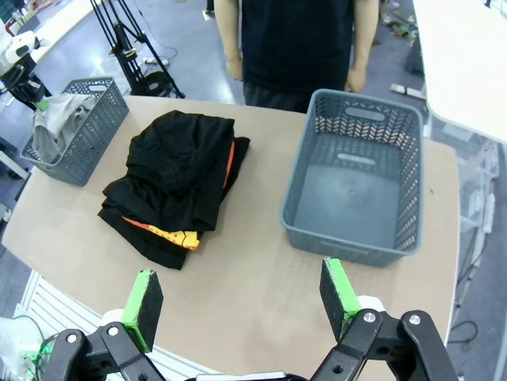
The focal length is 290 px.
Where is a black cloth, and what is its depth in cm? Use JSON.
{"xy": [171, 190], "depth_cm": 49.6}
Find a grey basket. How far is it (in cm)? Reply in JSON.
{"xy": [352, 208], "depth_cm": 55.3}
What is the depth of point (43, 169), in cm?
66.1
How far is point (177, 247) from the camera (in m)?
0.54
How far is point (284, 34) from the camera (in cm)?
69.3
